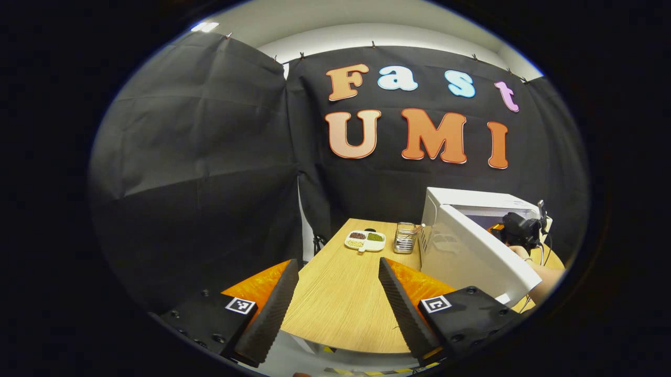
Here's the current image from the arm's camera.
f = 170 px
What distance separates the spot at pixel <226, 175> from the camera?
roughly 59.6 cm
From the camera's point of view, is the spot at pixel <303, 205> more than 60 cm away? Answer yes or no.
yes
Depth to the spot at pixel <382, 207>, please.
roughly 93.5 cm
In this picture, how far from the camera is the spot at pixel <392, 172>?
roughly 85.4 cm
